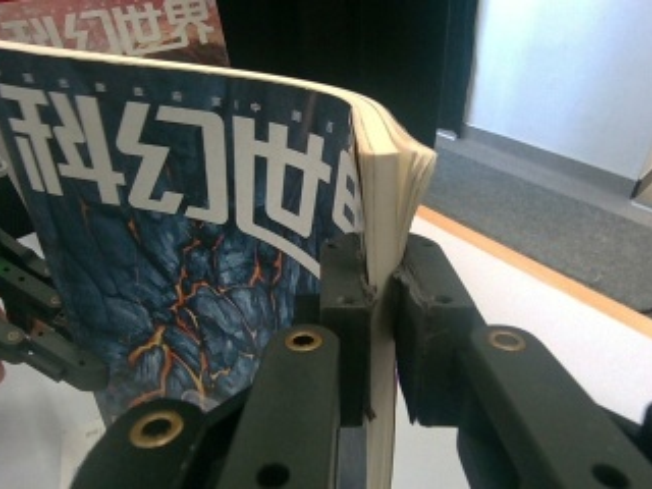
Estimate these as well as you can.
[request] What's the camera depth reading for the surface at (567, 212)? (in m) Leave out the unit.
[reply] 1.56
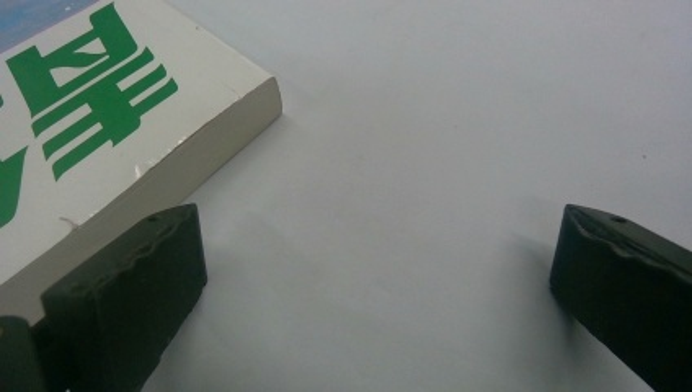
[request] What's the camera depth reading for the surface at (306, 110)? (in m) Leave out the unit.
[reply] 0.12
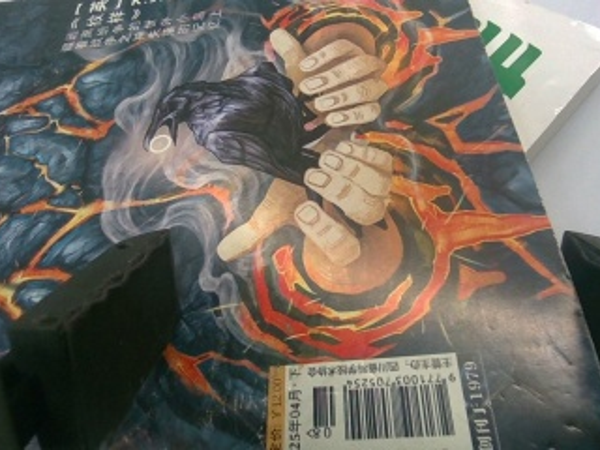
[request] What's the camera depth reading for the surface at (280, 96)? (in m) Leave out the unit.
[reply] 0.11
